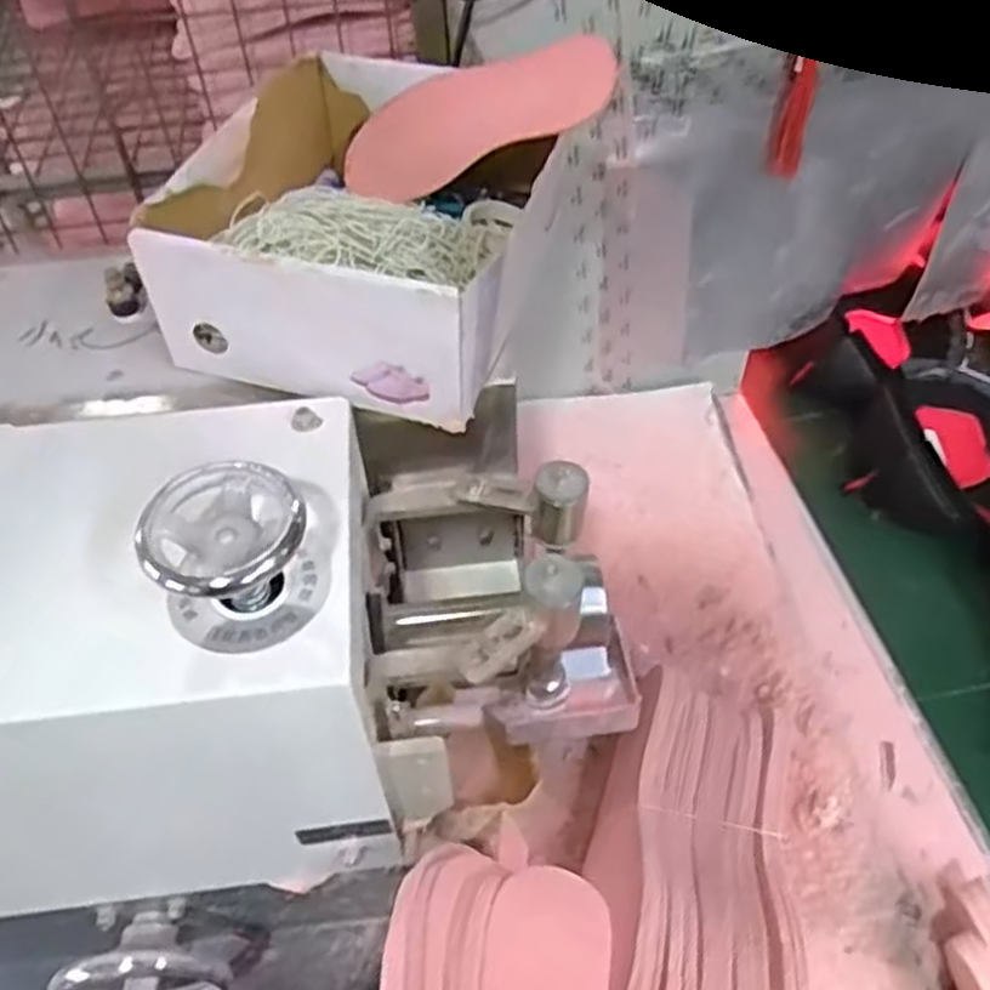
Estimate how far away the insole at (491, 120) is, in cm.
54.4
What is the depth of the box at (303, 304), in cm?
51.8
